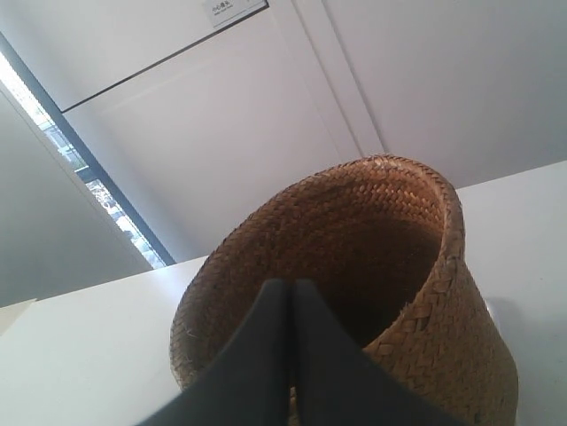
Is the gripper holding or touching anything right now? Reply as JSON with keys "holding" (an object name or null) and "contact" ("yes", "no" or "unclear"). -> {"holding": null, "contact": "unclear"}
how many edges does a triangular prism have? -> 9 edges
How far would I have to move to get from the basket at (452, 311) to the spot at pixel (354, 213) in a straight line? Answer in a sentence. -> The straight-line distance between the basket at (452, 311) and the spot at pixel (354, 213) is 0.200m.
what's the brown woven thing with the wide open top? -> a basket
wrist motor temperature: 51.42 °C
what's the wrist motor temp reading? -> 51.42 °C
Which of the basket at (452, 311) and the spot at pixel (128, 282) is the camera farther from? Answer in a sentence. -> Of the basket at (452, 311) and the spot at pixel (128, 282), the one sitting further away is the spot at pixel (128, 282).
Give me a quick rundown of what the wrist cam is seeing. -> A brown woven container with its open top facing the camera sits on a white surface, with a pale panel behind it. The view is tilted, and there's a narrow strip of window on the left. A dark, blurry shape covers the bottom centre of the frame.
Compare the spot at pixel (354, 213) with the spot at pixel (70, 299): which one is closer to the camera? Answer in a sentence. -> Weighing the spot at pixel (354, 213) against the spot at pixel (70, 299) for camera distance, the nearer is the spot at pixel (354, 213).
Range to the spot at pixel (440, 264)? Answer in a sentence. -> The range from the camera to the spot at pixel (440, 264) is 0.266m.
